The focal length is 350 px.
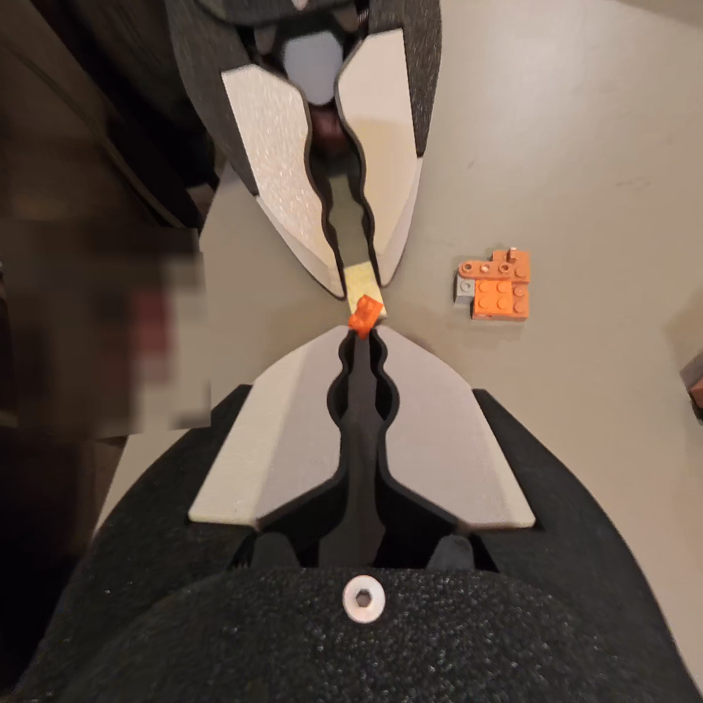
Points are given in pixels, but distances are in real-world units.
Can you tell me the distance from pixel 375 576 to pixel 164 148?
1.099 ft

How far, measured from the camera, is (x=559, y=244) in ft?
0.558

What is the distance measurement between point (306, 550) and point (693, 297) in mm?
203

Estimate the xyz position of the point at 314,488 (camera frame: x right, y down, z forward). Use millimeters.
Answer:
(-7, 27, 69)

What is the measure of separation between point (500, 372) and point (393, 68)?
127 millimetres

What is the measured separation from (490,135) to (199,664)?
241mm

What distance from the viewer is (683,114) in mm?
179

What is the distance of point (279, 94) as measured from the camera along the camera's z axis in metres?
0.131

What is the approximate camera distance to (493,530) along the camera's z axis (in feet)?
0.204

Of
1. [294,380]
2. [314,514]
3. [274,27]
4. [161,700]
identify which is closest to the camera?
[161,700]

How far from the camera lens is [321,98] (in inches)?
6.13

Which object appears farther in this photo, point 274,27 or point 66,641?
point 274,27

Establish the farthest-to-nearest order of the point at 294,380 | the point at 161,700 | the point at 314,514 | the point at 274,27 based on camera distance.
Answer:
the point at 274,27 → the point at 294,380 → the point at 314,514 → the point at 161,700

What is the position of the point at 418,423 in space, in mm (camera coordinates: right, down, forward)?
(16, 17, 84)

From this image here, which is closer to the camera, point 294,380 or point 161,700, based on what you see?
point 161,700

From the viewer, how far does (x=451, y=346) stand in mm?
164

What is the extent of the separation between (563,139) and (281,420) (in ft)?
0.695

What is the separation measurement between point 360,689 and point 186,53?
0.578 ft

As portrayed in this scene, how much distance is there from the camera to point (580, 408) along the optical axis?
147 millimetres

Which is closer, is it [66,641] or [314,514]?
[66,641]

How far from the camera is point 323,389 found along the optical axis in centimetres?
9.5

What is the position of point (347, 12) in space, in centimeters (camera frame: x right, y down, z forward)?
(-0.1, -11.6, 12.2)

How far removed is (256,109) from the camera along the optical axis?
0.132 meters
